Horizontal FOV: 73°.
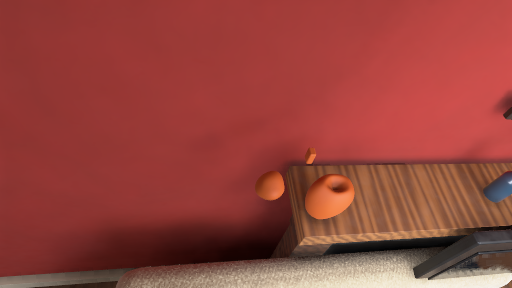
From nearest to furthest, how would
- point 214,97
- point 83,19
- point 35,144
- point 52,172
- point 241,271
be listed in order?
point 83,19 → point 214,97 → point 35,144 → point 52,172 → point 241,271

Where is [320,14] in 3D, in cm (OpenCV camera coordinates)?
(16.1, -32.4, 86.2)

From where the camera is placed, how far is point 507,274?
1.70m

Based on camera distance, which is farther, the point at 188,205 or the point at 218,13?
the point at 188,205

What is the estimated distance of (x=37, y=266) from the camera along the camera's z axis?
78.44 inches

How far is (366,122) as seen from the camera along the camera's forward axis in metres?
1.25

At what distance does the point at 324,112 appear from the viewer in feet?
3.86

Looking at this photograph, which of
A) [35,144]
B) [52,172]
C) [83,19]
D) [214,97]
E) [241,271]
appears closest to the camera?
[83,19]

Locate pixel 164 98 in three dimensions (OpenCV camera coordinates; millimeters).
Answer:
(-273, -136, 1031)

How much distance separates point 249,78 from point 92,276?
181.3 cm

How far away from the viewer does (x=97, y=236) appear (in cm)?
176.1

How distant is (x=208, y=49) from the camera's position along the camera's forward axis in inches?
35.68

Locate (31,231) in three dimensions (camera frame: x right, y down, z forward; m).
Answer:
(-1.059, 0.413, 1.627)

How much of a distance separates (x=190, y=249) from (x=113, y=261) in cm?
47.0

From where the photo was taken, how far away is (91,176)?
131.7cm

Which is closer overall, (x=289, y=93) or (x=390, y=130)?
(x=289, y=93)

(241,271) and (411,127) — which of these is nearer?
(411,127)

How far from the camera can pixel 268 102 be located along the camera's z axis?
1101mm

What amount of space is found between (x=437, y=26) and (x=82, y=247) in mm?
1904

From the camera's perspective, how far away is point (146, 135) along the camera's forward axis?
1.16 meters

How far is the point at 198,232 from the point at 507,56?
1.55m

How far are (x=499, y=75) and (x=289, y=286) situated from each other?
3.664 ft

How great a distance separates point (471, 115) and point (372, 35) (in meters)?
0.64
